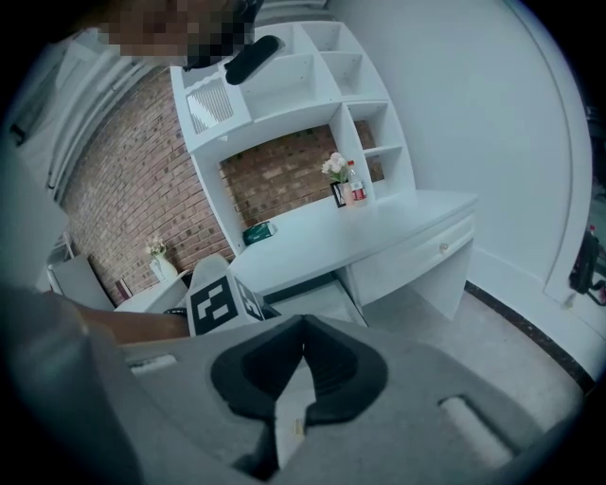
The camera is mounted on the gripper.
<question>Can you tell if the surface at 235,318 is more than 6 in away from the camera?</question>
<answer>no</answer>
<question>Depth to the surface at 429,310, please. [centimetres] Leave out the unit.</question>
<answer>74.3</answer>
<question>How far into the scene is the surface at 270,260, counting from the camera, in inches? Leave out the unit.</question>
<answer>17.9</answer>
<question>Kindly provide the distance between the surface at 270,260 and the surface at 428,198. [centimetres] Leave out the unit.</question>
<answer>69.4</answer>
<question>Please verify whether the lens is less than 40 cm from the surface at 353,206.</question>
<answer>no</answer>
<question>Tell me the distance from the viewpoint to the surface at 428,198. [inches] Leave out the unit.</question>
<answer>19.4</answer>
